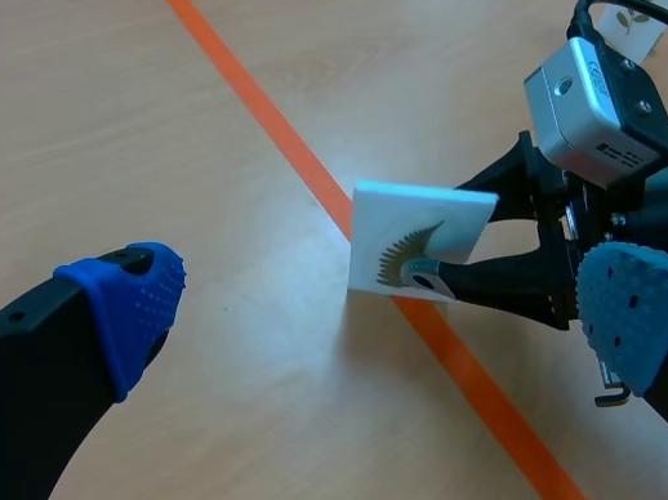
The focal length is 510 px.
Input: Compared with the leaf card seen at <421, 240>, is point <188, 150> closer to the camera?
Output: No.
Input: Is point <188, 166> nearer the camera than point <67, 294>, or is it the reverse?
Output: Point <67, 294>.
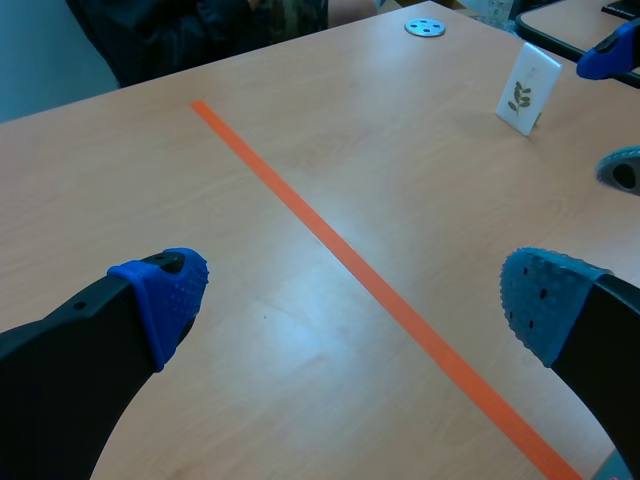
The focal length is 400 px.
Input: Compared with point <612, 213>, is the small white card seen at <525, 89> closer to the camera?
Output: No.
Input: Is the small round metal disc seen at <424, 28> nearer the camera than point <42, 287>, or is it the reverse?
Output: Point <42, 287>.
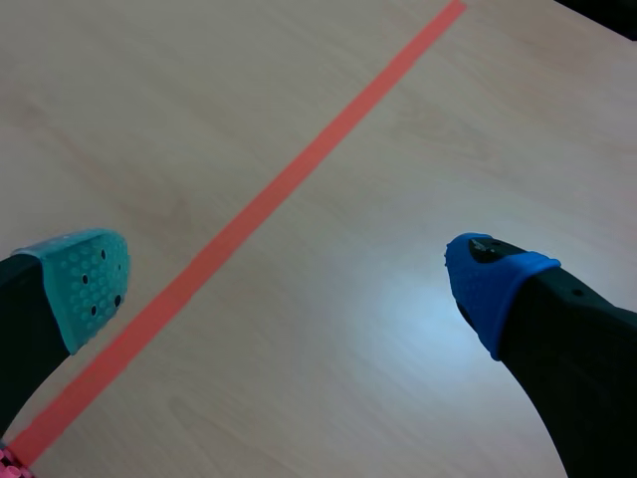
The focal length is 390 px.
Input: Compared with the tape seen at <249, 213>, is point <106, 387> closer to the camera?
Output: Yes.
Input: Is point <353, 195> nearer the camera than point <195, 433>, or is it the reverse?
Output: Point <195, 433>.
